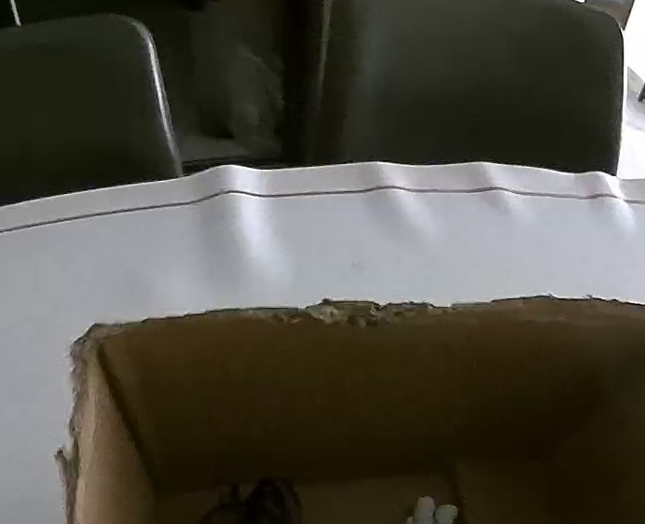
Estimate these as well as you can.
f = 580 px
what depth is the spot at pixel (633, 366) at
around 226 mm
Based on this photo, what's the distance between the spot at pixel (408, 413) and the spot at pixel (48, 1)?
around 1903 mm
From where this photo was taken, how far away is the spot at pixel (48, 1)?
around 1613 mm
